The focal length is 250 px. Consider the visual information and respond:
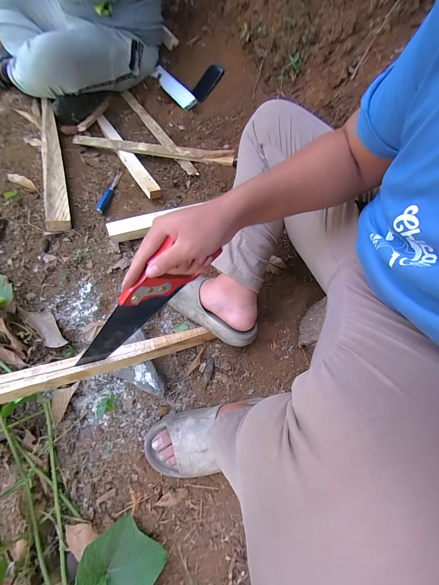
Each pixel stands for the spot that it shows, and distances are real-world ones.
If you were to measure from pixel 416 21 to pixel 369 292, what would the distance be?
923 mm

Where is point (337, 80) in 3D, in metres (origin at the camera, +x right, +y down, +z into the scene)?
(0.381, -0.681, 0.788)

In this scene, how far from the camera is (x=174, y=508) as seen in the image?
20.81 inches

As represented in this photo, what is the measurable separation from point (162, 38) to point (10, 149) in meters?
0.80

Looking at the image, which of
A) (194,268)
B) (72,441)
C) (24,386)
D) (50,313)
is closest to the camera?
(194,268)

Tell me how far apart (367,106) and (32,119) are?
4.217ft

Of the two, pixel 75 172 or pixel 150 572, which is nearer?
pixel 150 572

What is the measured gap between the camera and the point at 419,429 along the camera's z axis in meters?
0.13

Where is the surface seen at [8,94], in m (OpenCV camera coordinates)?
(-0.933, -0.878, 1.111)

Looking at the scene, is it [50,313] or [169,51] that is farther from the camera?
[169,51]

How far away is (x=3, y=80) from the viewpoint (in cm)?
110.6

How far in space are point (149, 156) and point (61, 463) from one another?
96.4 centimetres

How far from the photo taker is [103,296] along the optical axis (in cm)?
67.9

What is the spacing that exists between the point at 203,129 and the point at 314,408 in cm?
107.8

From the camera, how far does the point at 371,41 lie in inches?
29.09

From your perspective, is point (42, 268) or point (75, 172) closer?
point (42, 268)

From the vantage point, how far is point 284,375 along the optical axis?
2.031 feet

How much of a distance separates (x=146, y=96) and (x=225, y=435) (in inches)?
50.78

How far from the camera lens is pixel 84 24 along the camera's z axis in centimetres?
96.5

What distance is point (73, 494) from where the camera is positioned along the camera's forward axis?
56.7 centimetres

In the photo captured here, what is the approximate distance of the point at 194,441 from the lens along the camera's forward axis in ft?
1.63

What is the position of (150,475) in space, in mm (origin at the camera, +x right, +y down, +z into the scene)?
(-142, 376, 529)

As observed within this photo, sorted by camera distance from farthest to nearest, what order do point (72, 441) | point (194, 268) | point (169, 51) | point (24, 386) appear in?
point (169, 51) → point (72, 441) → point (24, 386) → point (194, 268)
